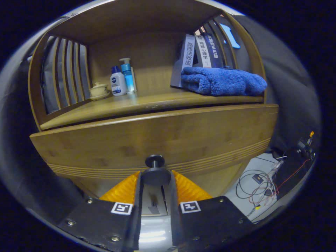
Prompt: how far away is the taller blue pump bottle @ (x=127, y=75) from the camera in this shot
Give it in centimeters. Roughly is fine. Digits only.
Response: 38

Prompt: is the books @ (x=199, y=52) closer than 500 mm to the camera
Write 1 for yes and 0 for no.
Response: 1

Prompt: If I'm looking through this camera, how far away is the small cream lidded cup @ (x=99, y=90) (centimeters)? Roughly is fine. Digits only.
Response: 36

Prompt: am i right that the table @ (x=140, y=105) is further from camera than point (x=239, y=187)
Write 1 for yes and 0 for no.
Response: 0

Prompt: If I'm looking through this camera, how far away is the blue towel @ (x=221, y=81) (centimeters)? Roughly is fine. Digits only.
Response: 16

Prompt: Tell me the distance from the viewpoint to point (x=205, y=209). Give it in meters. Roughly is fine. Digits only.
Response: 0.05

